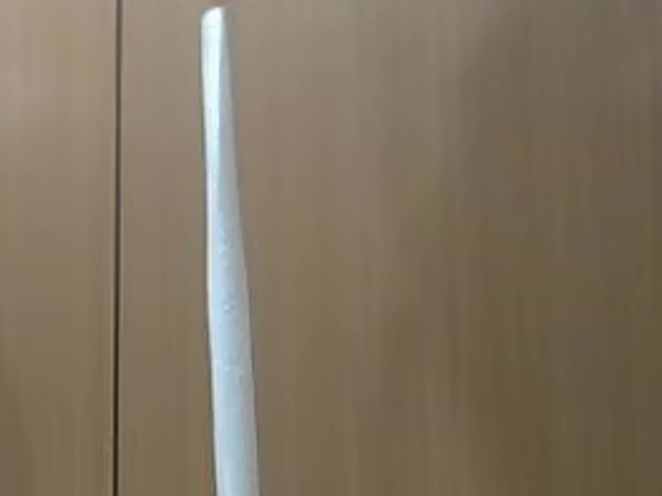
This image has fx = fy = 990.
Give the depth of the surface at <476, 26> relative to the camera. 45.8 cm.
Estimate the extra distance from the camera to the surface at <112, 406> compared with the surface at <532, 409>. 22.4 cm.
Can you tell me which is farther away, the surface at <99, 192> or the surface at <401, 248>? The surface at <99, 192>.
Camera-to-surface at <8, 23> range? 75.8 cm.
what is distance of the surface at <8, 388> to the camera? 73.0 cm.
